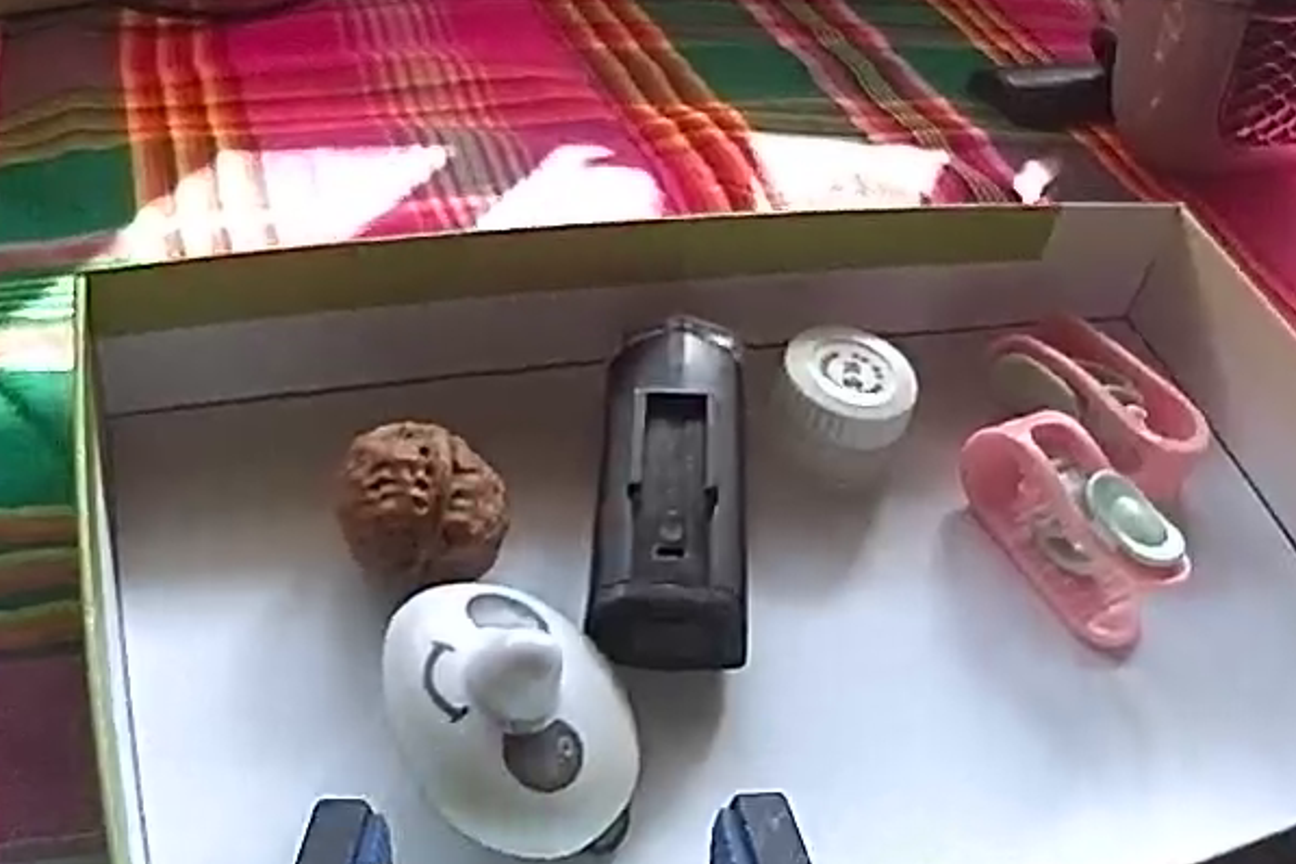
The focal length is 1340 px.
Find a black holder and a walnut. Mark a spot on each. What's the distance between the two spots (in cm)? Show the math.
Black holder: at (671, 500), depth ≈ 21.9 cm
Walnut: at (422, 500), depth ≈ 20.9 cm
Gap across the image ≈ 4.0 cm
Depth gap = 21.9 − 20.9 = 1.0 cm
Total distance = √(gap across the image² + depth gap²) = √(4.0² + 1.0²) = 4.1 cm
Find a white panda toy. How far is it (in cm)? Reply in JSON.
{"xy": [515, 695], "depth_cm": 18.6}
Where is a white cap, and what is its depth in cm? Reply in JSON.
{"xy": [845, 391], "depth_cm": 24.5}
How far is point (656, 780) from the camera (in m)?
0.206
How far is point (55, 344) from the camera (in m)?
0.257
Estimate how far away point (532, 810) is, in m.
0.183
